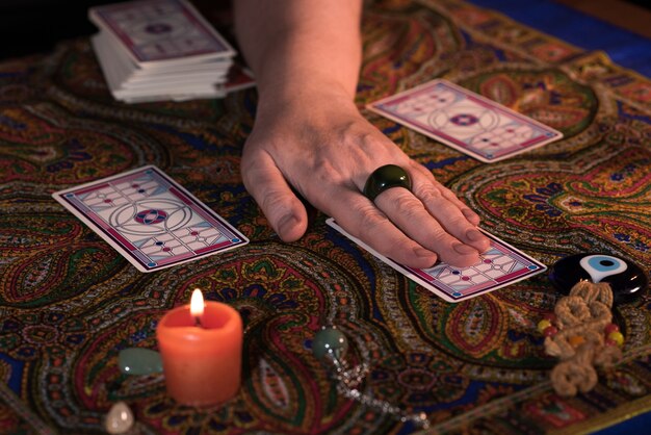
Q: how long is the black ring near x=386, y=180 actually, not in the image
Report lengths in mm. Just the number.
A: 28
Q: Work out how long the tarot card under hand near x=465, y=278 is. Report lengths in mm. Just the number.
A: 129
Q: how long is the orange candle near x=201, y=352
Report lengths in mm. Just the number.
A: 59
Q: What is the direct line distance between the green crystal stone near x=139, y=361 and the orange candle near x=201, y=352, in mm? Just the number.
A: 56
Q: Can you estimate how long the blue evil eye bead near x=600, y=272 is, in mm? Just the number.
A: 57
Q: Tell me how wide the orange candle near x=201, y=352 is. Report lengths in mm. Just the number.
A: 41
